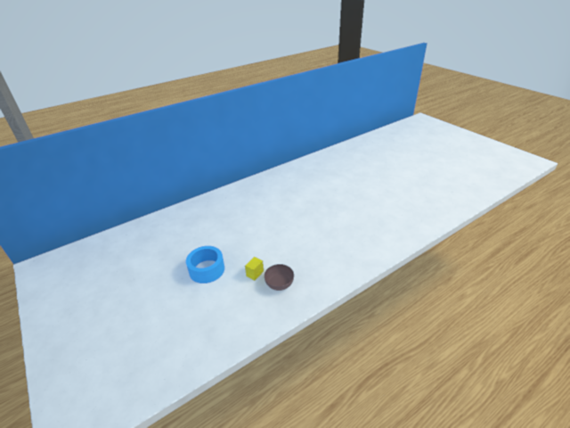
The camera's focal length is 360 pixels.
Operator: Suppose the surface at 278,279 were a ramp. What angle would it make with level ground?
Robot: Approx. 1 deg.
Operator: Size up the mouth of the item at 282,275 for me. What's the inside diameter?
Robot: Approx. 79mm.
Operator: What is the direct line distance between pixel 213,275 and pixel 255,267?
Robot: Approx. 118mm.
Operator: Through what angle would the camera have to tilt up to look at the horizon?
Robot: Approx. 38 deg.
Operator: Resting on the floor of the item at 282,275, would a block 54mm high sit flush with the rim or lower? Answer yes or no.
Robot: No.
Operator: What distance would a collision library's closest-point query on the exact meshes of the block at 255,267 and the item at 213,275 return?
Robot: Approx. 67mm.
